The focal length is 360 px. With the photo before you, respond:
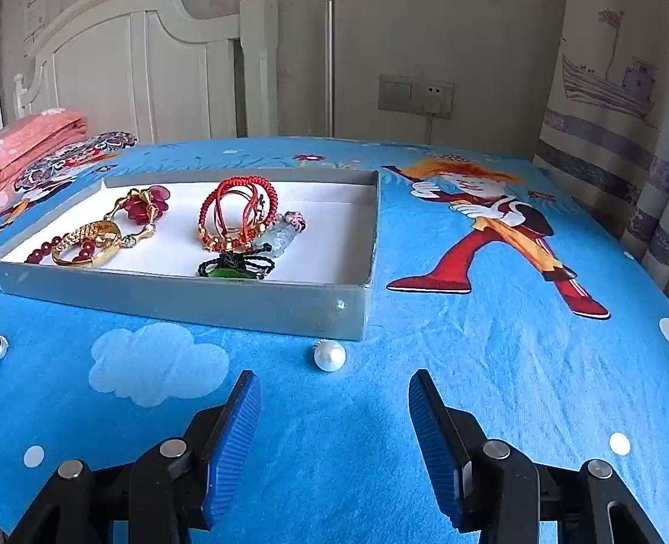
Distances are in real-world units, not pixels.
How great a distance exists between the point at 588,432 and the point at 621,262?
0.683 feet

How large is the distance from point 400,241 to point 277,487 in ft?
0.626

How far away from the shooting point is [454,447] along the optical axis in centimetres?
7.5

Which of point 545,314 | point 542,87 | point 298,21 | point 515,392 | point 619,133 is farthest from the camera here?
point 298,21

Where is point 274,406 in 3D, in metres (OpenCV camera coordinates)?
(-0.025, 0.055, 0.139)

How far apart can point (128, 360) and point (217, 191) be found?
0.409 ft

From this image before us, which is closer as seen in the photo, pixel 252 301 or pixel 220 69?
pixel 252 301

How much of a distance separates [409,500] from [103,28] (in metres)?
1.430

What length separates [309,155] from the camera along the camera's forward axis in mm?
458

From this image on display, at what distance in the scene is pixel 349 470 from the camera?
11.5 centimetres

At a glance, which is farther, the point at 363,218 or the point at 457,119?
the point at 457,119

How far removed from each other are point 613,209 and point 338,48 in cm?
68.5

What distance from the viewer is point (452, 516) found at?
64mm

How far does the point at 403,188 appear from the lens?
35.7 centimetres

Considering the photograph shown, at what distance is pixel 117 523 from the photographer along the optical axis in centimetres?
8.8

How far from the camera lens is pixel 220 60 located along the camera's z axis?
31.80 inches

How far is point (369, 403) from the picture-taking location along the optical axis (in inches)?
5.52

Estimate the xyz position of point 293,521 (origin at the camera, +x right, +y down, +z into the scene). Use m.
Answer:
(-0.014, 0.081, 0.097)

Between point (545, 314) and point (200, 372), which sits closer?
point (200, 372)

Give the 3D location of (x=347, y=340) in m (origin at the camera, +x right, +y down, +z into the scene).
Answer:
(0.006, 0.033, 0.172)

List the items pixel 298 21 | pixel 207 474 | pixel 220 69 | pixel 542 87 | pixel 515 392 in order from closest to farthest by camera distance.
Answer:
1. pixel 207 474
2. pixel 515 392
3. pixel 542 87
4. pixel 298 21
5. pixel 220 69

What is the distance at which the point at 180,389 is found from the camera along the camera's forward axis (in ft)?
0.471

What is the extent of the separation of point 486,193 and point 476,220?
0.088 metres
